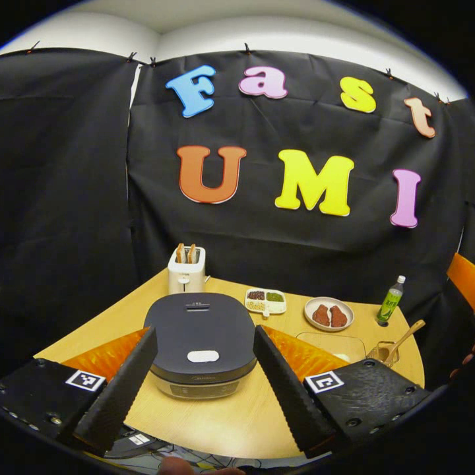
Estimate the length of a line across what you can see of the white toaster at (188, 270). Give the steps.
Real size ≈ 11.5 cm
Opposite edges: (167, 270), (204, 270)
Apparent size = 204 - 167 = 37 px
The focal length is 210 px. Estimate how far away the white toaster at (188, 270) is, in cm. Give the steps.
Depth = focal length * real size / apparent size = 210 * 11.5 / 37 = 65.3 cm
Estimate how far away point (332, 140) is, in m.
0.666
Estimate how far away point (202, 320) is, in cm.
35.9
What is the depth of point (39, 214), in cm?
63.0
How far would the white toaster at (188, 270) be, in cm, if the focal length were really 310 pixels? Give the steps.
Depth = focal length * real size / apparent size = 310 * 11.5 / 37 = 96.4 cm
